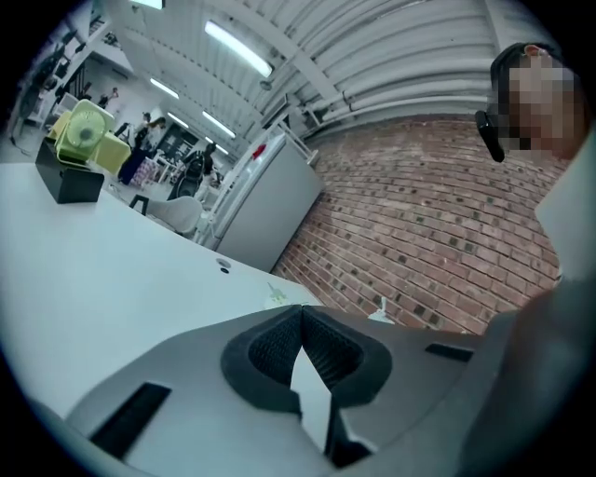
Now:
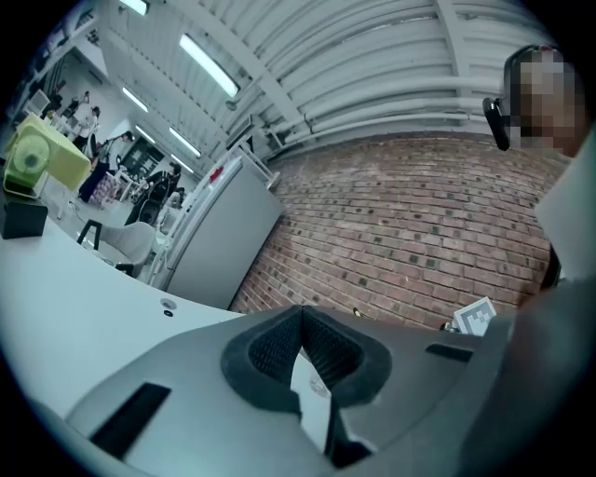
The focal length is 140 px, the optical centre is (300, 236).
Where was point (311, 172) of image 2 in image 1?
[351, 150]
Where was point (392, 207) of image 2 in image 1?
[435, 188]
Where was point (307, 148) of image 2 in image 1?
[346, 126]
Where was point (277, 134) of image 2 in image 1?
[315, 112]
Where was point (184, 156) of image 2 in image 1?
[219, 138]
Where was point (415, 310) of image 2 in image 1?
[450, 292]
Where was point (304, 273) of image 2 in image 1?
[343, 248]
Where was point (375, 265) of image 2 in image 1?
[416, 244]
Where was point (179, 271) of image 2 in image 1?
[225, 240]
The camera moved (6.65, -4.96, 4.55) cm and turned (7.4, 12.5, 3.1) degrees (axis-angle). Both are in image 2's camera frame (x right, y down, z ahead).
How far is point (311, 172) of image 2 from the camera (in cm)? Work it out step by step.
Match in image 1: (351, 150)
Lens distortion: too large to triangulate
Depth ≈ 139.3 cm
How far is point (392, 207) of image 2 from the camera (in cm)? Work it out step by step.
Match in image 1: (435, 188)
Lens distortion: too large to triangulate
Depth ≈ 72.9 cm
